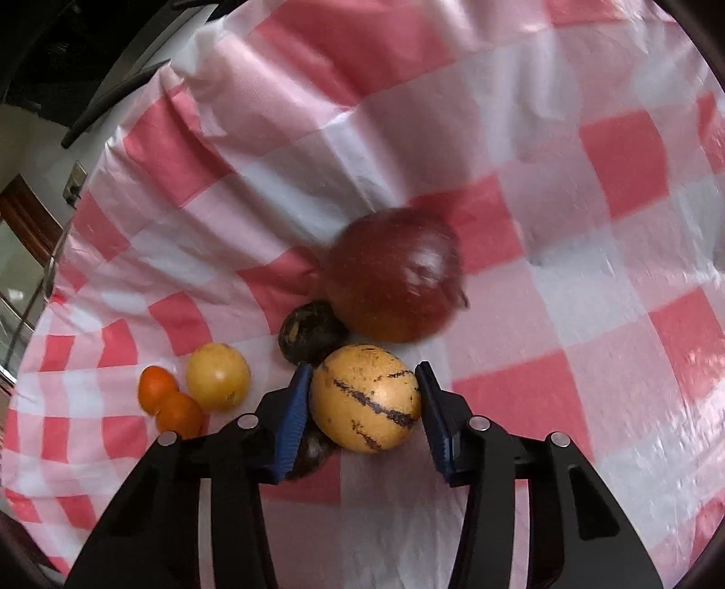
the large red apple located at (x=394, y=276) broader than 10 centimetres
Nope.
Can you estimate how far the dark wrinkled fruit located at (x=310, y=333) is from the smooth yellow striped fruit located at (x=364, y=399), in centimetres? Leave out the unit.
6.7
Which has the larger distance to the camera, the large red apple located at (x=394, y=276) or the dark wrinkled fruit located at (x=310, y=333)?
dark wrinkled fruit
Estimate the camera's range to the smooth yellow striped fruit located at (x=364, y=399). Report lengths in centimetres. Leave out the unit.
9.3
